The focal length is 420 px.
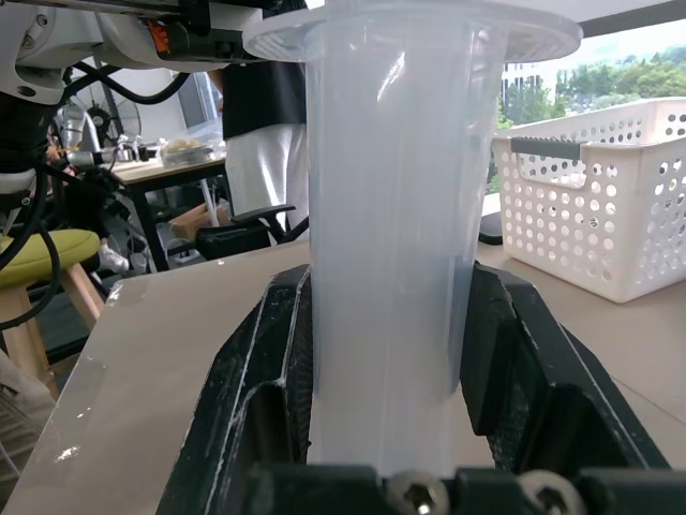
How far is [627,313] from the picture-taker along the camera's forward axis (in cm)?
32.3

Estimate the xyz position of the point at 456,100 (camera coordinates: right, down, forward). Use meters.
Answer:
(0.019, -0.025, 0.067)

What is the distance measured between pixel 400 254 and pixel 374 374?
0.082 feet

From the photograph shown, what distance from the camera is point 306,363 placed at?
77 millimetres

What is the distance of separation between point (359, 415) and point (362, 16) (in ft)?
0.239

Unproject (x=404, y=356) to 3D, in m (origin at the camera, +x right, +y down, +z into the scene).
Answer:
(0.013, 0.019, 0.080)

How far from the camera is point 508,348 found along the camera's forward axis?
6.7cm

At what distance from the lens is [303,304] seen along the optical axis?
3.06 inches

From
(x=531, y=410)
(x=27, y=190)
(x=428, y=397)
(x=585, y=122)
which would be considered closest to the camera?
(x=531, y=410)

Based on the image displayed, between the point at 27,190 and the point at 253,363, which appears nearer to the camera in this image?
the point at 253,363

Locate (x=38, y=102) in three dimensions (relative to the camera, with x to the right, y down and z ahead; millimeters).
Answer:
(-173, -90, 242)

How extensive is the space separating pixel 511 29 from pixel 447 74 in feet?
0.044

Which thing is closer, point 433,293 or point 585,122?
point 433,293

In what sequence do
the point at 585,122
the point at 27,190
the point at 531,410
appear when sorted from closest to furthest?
the point at 531,410
the point at 27,190
the point at 585,122

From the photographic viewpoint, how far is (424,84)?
0.065 meters

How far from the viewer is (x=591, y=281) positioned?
35.5cm

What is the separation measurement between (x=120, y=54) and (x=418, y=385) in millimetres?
226

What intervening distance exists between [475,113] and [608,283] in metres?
0.340

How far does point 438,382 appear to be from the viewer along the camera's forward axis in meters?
0.085

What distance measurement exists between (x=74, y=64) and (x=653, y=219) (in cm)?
40.0

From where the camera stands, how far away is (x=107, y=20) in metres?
0.200

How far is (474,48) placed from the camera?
6.6cm

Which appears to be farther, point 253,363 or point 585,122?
point 585,122
